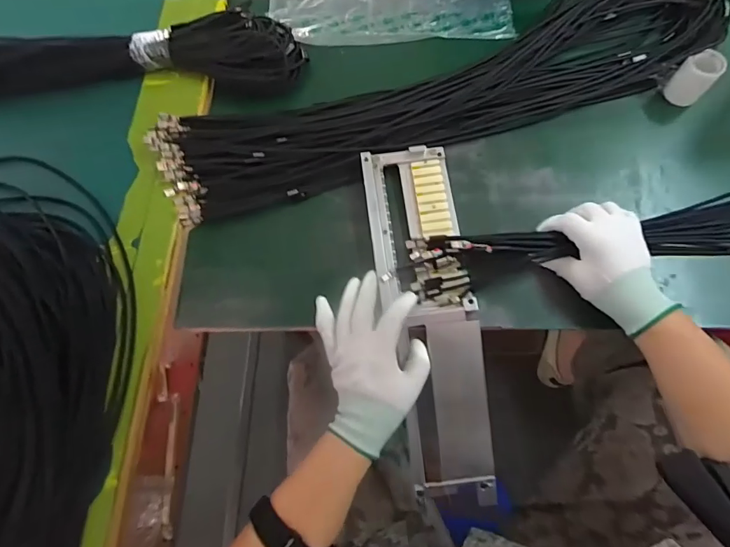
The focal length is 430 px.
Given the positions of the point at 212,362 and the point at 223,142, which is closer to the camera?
the point at 223,142

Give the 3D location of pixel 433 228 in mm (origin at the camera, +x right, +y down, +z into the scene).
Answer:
(77, -52, 491)

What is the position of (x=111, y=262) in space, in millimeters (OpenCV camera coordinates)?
(-282, -13, 483)

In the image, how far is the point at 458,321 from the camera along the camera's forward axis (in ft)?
1.48

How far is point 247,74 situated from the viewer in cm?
57.5

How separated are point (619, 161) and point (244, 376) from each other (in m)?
0.96

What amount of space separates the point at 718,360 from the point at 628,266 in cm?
10.4

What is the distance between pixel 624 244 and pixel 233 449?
0.98 metres

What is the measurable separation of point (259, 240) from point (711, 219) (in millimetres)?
507

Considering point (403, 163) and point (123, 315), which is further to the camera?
point (403, 163)

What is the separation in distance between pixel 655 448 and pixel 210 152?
1.868 ft

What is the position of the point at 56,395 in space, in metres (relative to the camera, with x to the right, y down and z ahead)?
(-0.279, 0.110, 0.394)

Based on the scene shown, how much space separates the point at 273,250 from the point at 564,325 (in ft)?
1.09

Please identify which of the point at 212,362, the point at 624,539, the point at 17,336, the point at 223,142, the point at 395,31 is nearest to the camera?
the point at 17,336

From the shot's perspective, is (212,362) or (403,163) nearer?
(403,163)

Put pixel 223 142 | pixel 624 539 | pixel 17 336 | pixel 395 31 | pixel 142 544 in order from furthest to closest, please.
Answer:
pixel 142 544, pixel 395 31, pixel 223 142, pixel 624 539, pixel 17 336

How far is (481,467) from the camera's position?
0.46 meters

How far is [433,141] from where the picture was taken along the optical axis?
1.701 feet

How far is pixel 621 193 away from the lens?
19.67 inches

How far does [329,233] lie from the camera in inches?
20.28

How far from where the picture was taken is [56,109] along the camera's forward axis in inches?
24.09

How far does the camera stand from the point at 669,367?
0.40 m

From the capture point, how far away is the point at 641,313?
0.41 metres
